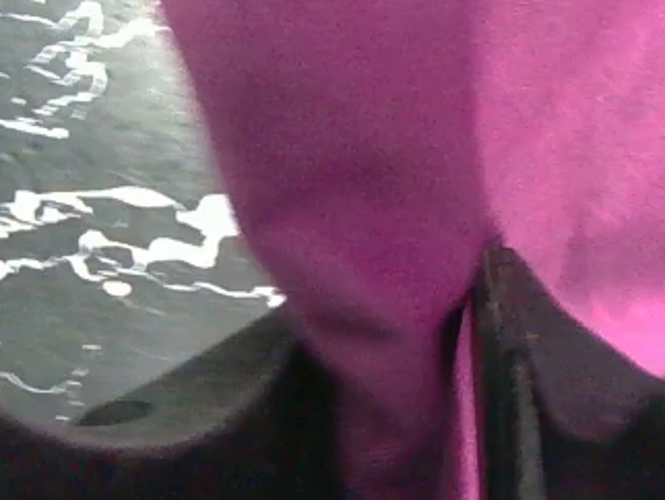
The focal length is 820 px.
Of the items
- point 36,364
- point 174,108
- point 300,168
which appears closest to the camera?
point 300,168

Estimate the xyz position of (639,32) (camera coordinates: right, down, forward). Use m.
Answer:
(0.057, -0.041, 0.144)

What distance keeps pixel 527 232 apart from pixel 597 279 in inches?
0.78

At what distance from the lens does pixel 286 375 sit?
8.8 cm

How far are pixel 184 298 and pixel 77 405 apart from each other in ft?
0.160

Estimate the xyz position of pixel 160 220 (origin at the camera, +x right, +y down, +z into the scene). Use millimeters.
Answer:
(-39, -7, 196)

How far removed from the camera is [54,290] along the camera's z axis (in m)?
0.212

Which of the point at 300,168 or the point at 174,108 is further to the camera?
the point at 174,108

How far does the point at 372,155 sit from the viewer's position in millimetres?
152

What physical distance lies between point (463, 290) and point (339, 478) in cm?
4.2

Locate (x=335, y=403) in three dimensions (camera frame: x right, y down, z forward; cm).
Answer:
(0.1, 2.1, 11.7)

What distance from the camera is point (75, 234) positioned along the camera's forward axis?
20.2 centimetres

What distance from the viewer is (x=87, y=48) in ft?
0.580

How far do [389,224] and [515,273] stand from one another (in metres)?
0.033

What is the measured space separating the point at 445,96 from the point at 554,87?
0.85 inches

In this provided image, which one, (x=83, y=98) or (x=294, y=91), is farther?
(x=83, y=98)

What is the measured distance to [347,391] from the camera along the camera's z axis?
0.419 ft

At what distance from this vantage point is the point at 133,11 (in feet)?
0.559

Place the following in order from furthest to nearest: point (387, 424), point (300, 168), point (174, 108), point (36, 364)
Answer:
point (36, 364), point (174, 108), point (300, 168), point (387, 424)

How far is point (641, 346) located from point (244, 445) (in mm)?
128

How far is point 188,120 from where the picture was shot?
7.11 inches

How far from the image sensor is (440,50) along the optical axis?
149mm

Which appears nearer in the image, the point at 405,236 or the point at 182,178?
the point at 405,236
